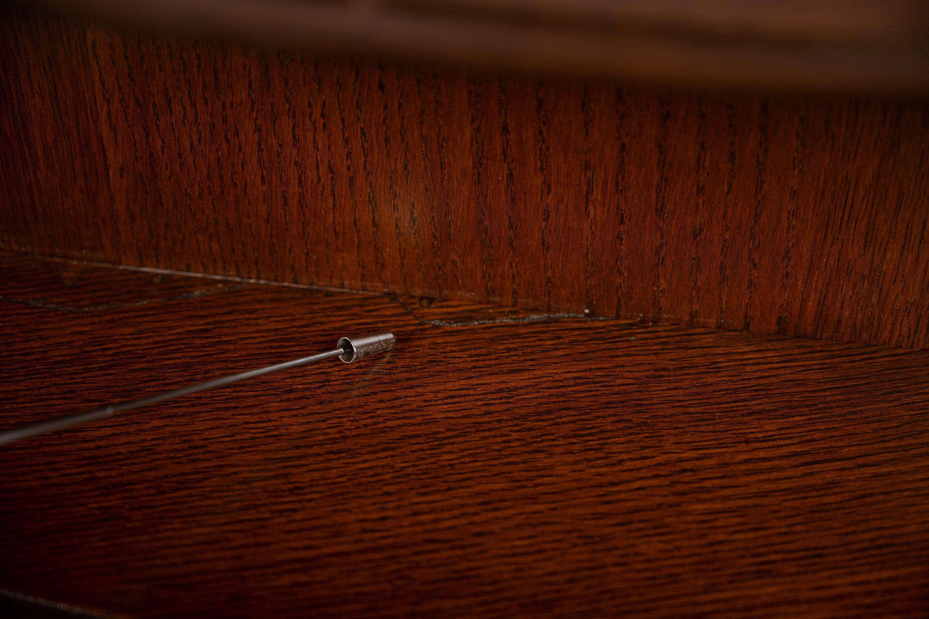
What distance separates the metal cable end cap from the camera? 0.202 m
